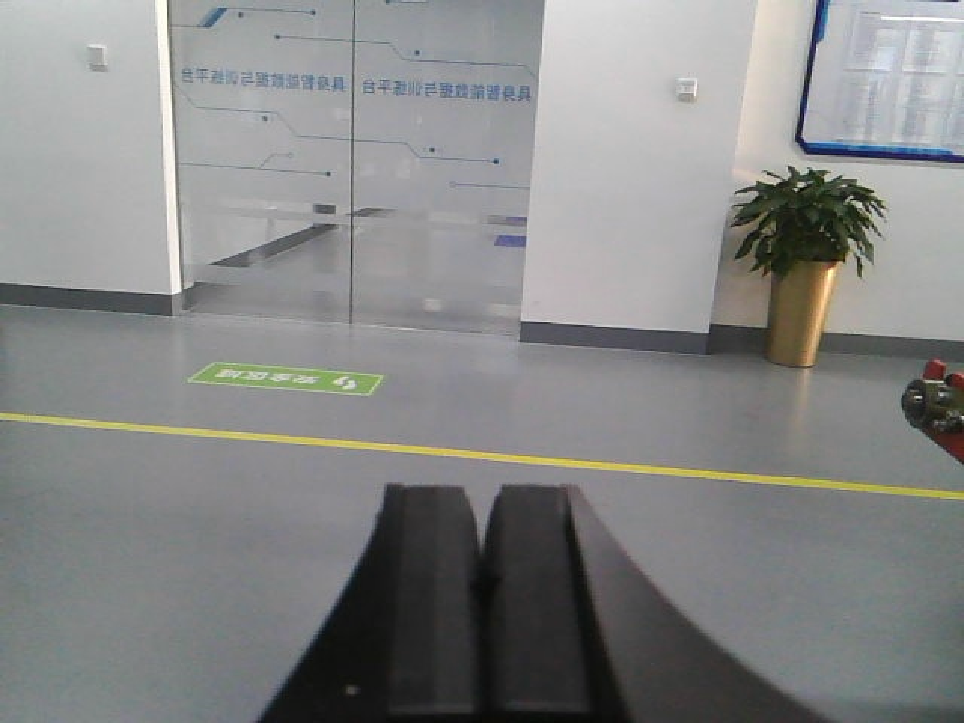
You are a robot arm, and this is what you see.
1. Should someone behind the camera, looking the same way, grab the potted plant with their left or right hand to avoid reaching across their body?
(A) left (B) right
B
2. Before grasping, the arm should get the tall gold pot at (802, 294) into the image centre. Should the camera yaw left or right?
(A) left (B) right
B
